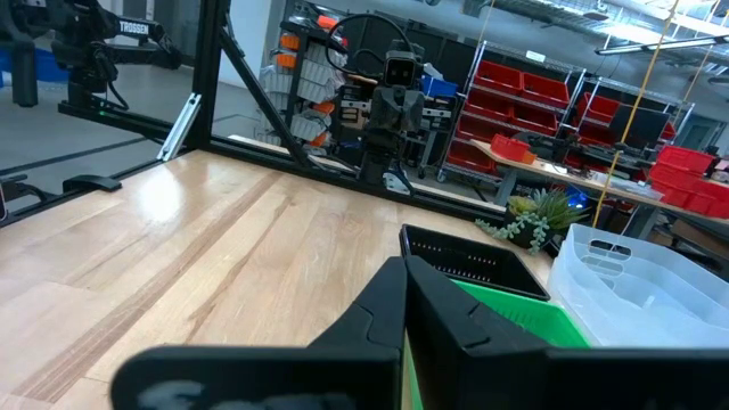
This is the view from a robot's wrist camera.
Question: Who is nearer to the camera, the point at <519, 286> or the point at <686, 195>? Tell me briefly.
Answer: The point at <519, 286> is closer.

Question: Is the separation between the point at <440, 23> and the camera under 230 cm?
Answer: No

Question: How far does the camera sit from the point at <501, 374>? Report lengths in cm. Tell me briefly.
Answer: Roughly 4.5 cm.

Question: I'd like the distance from the camera to the point at <183, 297>. Report lengths in cm. Tell me briefly.
Answer: Maybe 33.7 cm.

